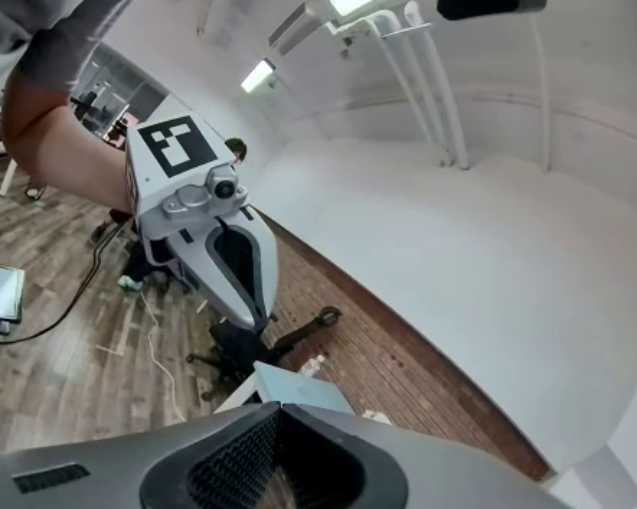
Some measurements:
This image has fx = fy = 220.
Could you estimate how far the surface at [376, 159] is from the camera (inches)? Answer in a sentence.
The range from the camera to the surface at [376, 159] is 98.9 in.
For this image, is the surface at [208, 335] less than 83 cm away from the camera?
no
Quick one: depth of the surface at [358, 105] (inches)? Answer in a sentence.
The camera is separated from the surface at [358, 105] by 101.2 in.
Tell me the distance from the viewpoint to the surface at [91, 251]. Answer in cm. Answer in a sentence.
Seen from the camera, the surface at [91, 251] lies at a depth of 148.0 cm.
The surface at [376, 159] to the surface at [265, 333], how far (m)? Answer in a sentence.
A straight line from the surface at [376, 159] to the surface at [265, 333] would be 2.303 m long.
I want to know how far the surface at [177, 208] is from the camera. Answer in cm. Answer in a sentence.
Measured from the camera, the surface at [177, 208] is 14.5 cm away.
